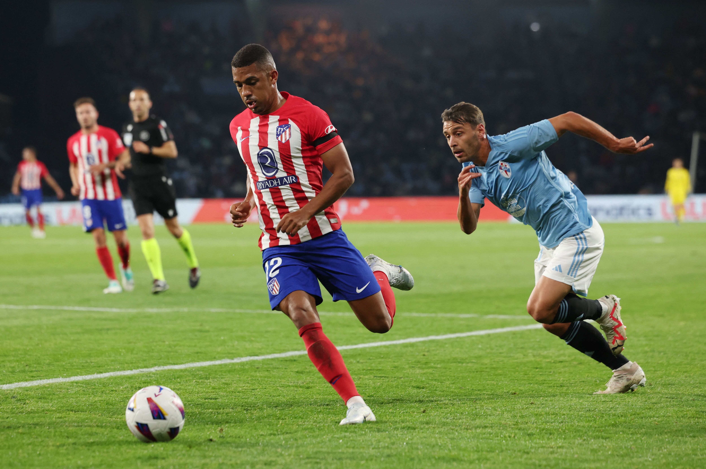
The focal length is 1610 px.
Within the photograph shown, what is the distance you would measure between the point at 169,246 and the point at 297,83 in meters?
29.7

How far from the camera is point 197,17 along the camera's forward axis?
7162 centimetres

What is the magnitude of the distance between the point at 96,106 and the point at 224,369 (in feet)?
169

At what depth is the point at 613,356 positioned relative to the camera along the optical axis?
30.1ft

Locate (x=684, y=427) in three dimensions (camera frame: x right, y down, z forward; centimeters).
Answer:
(147, 86, 716)

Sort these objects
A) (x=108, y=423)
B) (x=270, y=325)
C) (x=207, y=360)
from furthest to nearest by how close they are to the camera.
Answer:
(x=270, y=325) → (x=207, y=360) → (x=108, y=423)

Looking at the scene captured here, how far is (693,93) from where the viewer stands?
201ft

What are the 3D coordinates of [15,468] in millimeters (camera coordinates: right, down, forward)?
(-1248, 864, 5957)

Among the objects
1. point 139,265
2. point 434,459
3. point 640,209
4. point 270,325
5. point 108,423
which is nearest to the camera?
point 434,459

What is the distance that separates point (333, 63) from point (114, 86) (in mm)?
9296

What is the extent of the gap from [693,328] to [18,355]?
5690 millimetres

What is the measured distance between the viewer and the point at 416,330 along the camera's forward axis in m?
13.6

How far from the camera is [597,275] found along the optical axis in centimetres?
2222

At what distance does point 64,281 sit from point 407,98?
4311 cm

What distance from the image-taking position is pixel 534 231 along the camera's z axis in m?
42.7

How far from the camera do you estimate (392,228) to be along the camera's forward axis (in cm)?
4616

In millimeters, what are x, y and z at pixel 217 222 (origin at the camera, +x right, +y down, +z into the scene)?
(-4596, -417, 54719)

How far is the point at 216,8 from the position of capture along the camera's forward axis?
71.9 metres

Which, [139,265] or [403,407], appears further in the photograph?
[139,265]

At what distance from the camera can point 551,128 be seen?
910cm

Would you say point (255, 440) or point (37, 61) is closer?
point (255, 440)

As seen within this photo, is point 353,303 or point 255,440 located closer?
point 255,440

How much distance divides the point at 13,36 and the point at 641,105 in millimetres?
23877
